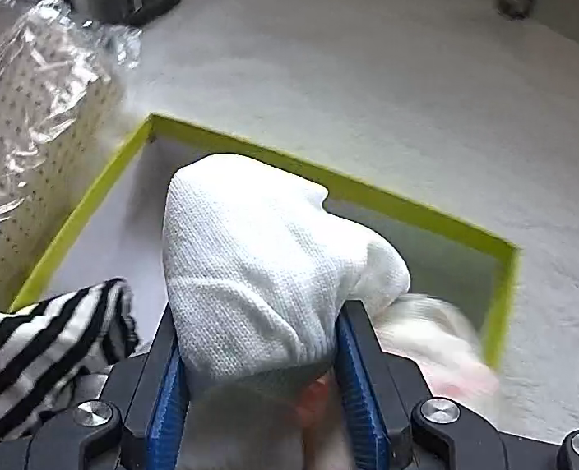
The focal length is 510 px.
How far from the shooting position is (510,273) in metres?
0.166

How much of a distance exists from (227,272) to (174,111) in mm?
154

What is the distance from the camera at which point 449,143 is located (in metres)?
0.231

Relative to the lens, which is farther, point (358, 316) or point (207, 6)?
point (207, 6)

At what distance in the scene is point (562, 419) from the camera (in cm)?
17.2

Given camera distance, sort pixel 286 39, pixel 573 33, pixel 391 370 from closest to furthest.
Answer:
pixel 391 370 → pixel 286 39 → pixel 573 33

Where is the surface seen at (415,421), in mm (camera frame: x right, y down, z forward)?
(22, 32, 80)

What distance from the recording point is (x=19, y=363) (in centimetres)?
12.5

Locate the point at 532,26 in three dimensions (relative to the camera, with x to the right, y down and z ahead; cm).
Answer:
(15.9, -13.0, 28.0)

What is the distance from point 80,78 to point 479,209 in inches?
6.99

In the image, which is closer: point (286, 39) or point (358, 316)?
point (358, 316)

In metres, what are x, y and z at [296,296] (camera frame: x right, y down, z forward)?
(0.002, 0.013, 0.106)

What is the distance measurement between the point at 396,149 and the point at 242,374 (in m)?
0.156

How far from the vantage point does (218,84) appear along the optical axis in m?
0.243

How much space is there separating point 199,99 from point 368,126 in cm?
8.3

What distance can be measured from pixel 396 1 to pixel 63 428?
0.291 meters

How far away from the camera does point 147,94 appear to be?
0.784 ft

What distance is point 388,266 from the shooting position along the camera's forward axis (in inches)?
4.99

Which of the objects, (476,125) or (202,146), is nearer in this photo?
(202,146)

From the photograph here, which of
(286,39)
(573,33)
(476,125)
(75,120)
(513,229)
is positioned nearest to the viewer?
(75,120)

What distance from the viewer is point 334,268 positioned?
0.113 meters

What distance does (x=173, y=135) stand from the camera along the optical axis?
19.1 cm
